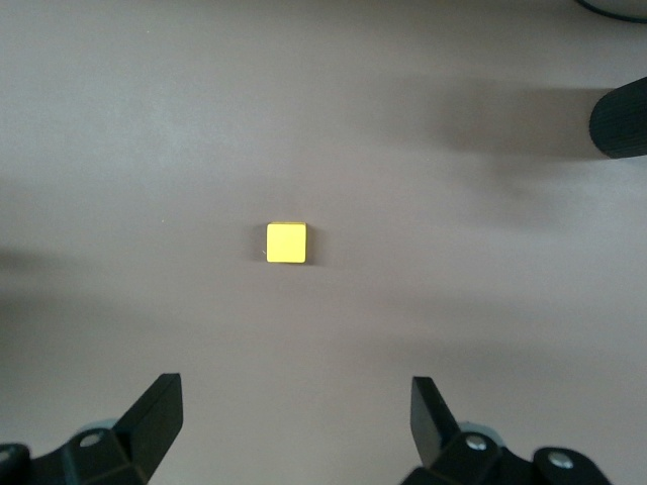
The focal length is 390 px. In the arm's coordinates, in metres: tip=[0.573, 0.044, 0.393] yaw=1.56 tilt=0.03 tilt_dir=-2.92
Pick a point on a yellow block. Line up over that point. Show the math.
Yellow block: pixel (286, 236)
Where the gripper would land: (317, 262)
Offset right in the image ≈ -0.037 m
Offset up in the image ≈ 0.041 m
Image right, in the arm's axes = (cos(yaw), sin(yaw)) = (cos(1.56), sin(1.56)) = (0.011, 1.000)
Image up, in the arm's axes = (-sin(yaw), cos(yaw)) = (-1.000, 0.011)
Move = offset right × image right + offset up × image up = -0.037 × (0.011, 1.000) + 0.041 × (-1.000, 0.011) = (-0.041, -0.037) m
New position = tip + move = (0.573, 0.044) + (-0.041, -0.037) = (0.532, 0.007) m
Distance to move = √((-0.041)² + (-0.037)²) = 0.055 m
Already lined up (within 0.02 m)? 0.055 ≥ 0.02, so no
